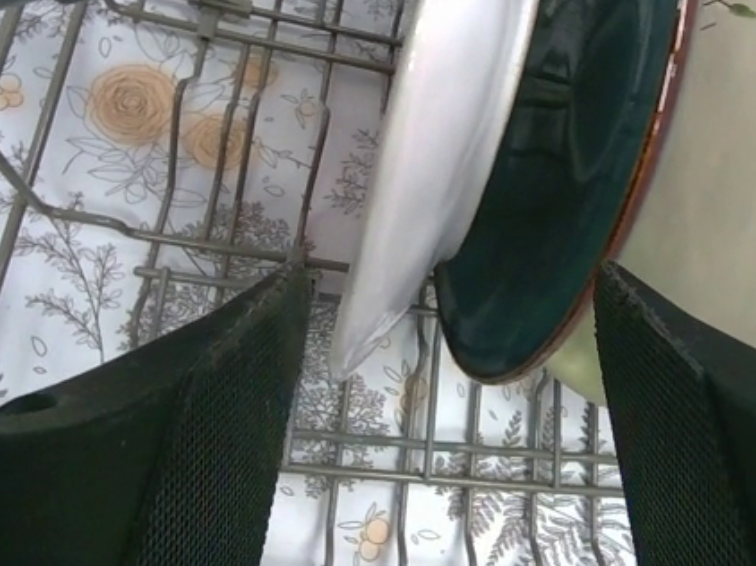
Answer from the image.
Q1. Is it false that the rack near (520, 484) sits left of the photo's centre?
[1] yes
[2] no
A1. 1

Q2. To push the rack near (520, 484) off the farther of the photo's left and right edges, which side of it do I poke, left or right?
[1] left
[2] right
A2. 2

